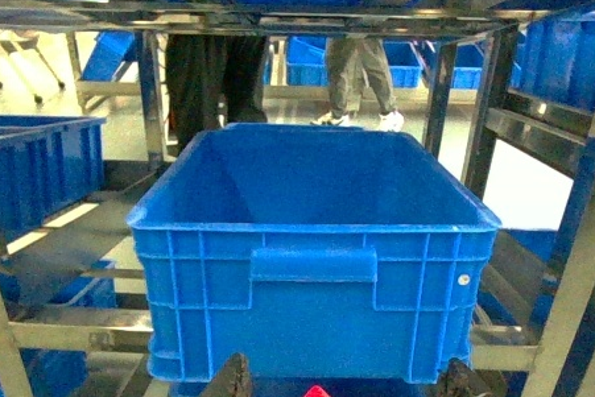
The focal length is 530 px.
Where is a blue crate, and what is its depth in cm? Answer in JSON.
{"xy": [315, 251], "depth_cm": 44.8}
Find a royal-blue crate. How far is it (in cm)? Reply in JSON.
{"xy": [44, 162], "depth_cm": 96.8}
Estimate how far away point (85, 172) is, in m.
1.193
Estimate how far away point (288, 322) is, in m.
0.478
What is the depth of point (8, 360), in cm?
65.1
